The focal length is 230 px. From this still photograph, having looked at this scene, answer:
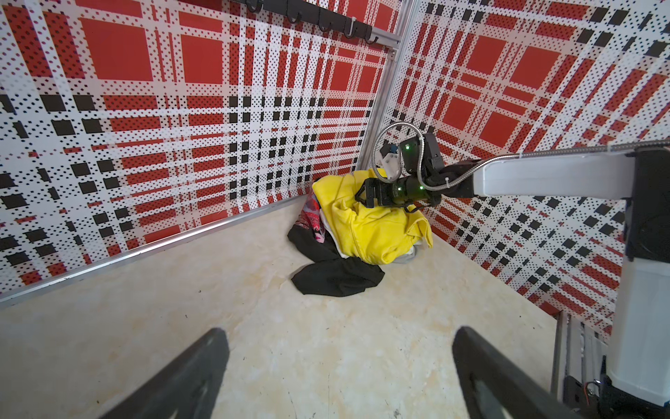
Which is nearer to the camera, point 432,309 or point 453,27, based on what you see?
point 432,309

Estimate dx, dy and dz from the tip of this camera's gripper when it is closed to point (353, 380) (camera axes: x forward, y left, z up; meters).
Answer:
(0.300, -0.024, -0.221)

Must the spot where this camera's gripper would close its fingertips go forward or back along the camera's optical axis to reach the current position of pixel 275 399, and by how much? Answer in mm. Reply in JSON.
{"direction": "forward", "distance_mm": 256}

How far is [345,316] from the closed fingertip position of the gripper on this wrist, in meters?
0.416

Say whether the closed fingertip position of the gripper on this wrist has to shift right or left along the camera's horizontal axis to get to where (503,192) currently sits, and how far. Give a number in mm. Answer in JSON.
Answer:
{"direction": "right", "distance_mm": 272}

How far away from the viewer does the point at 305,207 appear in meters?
0.633

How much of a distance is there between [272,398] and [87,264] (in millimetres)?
445

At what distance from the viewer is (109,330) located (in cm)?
36.9

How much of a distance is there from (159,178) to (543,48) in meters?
0.883

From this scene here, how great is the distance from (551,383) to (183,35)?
0.923m

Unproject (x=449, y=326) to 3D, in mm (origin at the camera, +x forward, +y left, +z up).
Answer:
(520, -243, -247)

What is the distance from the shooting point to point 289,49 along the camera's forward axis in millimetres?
522

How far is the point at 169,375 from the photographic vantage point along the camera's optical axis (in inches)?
2.67

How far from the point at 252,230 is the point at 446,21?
743mm

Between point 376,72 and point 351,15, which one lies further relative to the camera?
point 376,72

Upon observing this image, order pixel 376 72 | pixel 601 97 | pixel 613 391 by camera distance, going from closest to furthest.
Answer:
pixel 613 391 < pixel 601 97 < pixel 376 72

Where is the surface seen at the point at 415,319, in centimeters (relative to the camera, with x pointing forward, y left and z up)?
(51.2, -16.4, -22.9)

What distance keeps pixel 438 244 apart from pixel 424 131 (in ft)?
1.126

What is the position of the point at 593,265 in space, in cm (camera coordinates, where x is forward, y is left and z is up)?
(57.9, -62.6, -13.5)

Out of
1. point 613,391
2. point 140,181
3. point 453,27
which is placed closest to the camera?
point 613,391

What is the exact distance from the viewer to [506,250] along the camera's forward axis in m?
0.699

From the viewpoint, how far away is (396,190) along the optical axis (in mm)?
533

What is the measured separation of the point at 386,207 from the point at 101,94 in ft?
1.836

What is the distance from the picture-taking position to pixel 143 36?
0.354m

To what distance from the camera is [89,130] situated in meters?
0.369

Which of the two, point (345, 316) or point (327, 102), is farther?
point (327, 102)

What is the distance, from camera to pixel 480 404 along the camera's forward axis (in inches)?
3.09
